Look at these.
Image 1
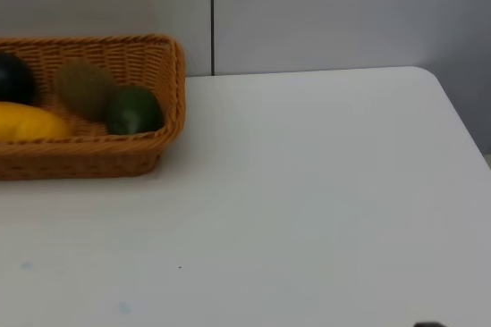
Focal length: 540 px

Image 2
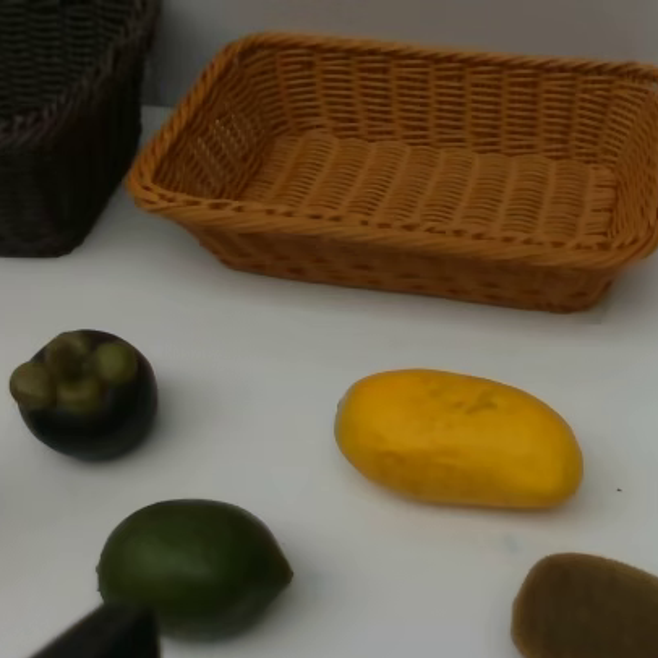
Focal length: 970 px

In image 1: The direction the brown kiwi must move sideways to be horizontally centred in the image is right.
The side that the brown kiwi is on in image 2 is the right.
